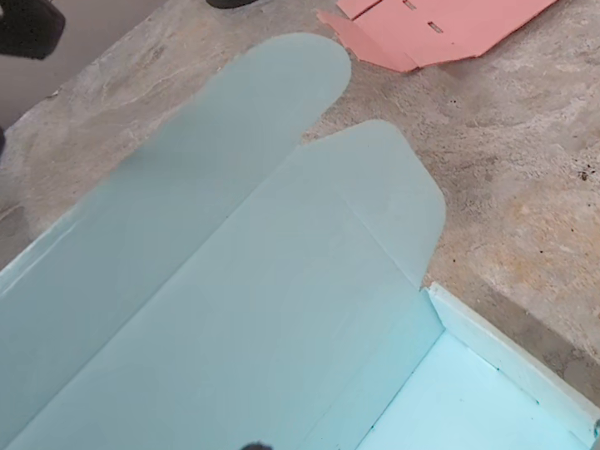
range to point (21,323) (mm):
188
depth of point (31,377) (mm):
195
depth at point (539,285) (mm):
287
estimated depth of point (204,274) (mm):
210
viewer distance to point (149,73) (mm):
593
